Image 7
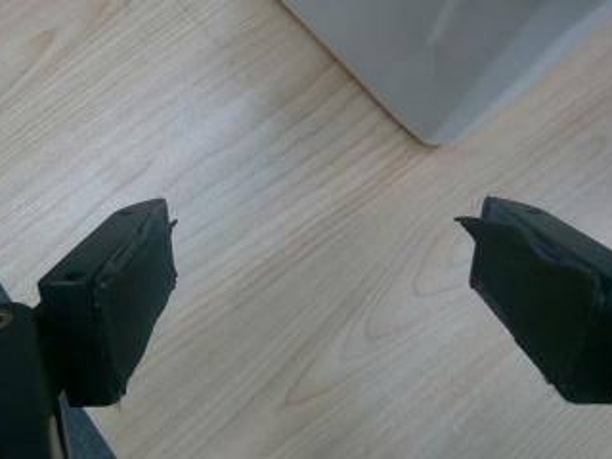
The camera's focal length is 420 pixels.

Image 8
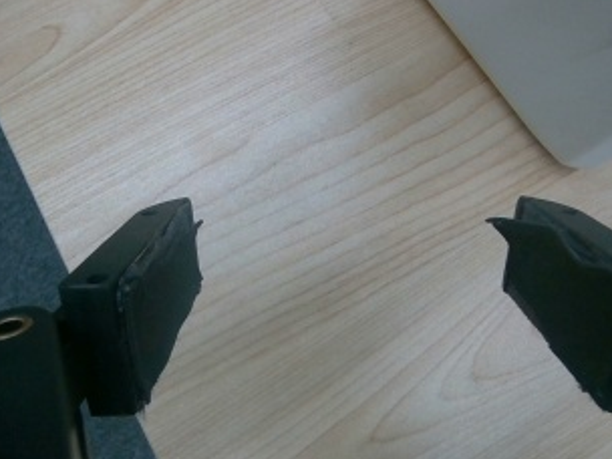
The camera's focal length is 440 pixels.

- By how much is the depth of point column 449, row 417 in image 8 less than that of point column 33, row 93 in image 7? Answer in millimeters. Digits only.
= 46
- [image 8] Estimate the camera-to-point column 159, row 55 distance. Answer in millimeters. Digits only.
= 205
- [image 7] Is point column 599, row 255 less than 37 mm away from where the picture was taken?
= no
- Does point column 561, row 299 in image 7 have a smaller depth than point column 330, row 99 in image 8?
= yes
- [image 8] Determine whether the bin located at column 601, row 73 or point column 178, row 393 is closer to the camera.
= bin located at column 601, row 73
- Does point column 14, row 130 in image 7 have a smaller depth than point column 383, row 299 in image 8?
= no
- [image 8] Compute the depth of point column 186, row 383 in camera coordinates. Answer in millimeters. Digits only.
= 169
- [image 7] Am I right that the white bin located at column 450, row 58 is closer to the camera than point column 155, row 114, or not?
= yes
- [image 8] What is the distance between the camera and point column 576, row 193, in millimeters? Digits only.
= 188
